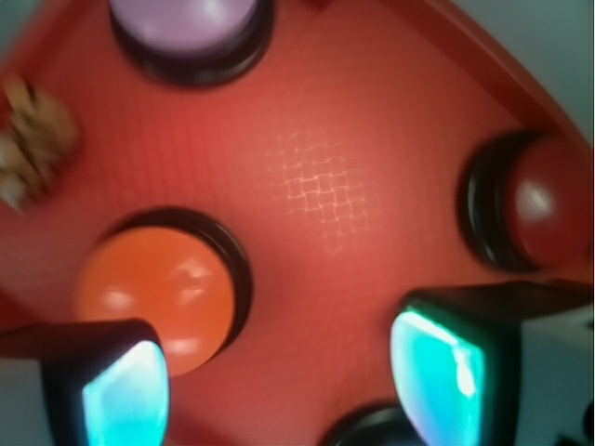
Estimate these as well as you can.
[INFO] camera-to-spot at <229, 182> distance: 16.5 centimeters
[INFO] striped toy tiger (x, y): Not in view
